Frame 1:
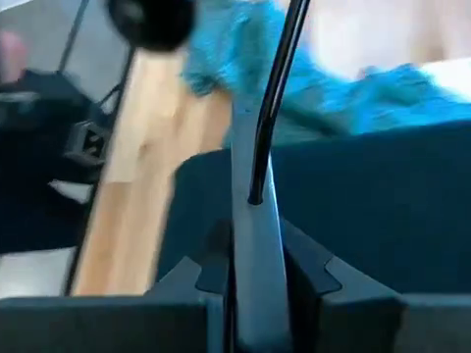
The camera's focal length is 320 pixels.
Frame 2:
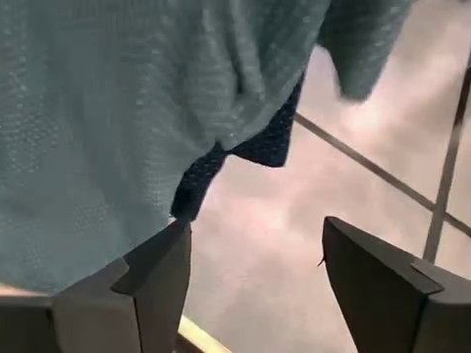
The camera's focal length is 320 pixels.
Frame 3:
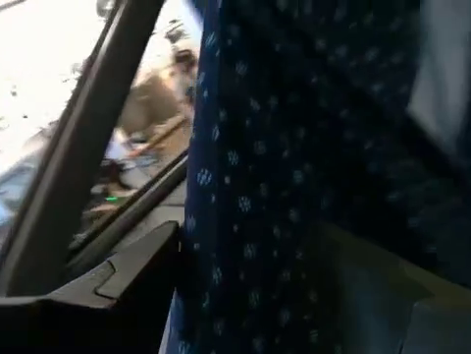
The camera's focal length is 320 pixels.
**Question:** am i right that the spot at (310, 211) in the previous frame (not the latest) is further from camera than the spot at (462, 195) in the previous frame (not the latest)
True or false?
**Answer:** false

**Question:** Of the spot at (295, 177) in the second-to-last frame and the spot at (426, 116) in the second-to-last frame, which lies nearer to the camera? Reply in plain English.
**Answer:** Between the spot at (426, 116) in the second-to-last frame and the spot at (295, 177) in the second-to-last frame, the nearer to the camera turns out to be the spot at (295, 177) in the second-to-last frame.

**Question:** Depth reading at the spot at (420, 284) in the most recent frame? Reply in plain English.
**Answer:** The distance from the camera to the spot at (420, 284) in the most recent frame comes out to 6.5 centimetres.

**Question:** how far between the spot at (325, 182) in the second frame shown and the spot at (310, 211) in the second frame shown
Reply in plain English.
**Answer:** The actual distance between the spot at (325, 182) in the second frame shown and the spot at (310, 211) in the second frame shown is close to 21.6 centimetres.

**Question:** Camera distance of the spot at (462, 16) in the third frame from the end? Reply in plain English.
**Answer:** As far as I can tell, the spot at (462, 16) in the third frame from the end is 32.7 centimetres from the camera.

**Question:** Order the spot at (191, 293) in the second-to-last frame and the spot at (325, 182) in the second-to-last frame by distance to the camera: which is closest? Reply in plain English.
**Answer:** Between the spot at (191, 293) in the second-to-last frame and the spot at (325, 182) in the second-to-last frame, the one that comes first in depth is the spot at (191, 293) in the second-to-last frame.

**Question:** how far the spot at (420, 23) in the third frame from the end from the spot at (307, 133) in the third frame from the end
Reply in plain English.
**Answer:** The actual distance between the spot at (420, 23) in the third frame from the end and the spot at (307, 133) in the third frame from the end is close to 16.9 centimetres.

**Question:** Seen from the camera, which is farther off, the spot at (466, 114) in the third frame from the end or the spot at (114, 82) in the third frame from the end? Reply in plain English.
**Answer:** Seen from the camera, of the spot at (466, 114) in the third frame from the end and the spot at (114, 82) in the third frame from the end the further one is the spot at (114, 82) in the third frame from the end.

